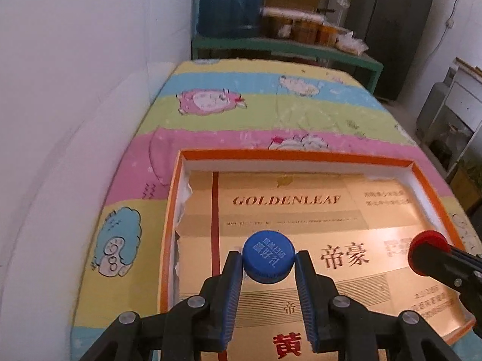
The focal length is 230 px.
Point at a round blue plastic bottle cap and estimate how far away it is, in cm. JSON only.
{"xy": [269, 255], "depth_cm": 11.9}
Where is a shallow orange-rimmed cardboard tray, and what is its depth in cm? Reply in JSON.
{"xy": [350, 209], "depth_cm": 23.8}
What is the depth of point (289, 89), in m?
0.438
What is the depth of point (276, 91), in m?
0.424
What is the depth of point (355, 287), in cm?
18.0
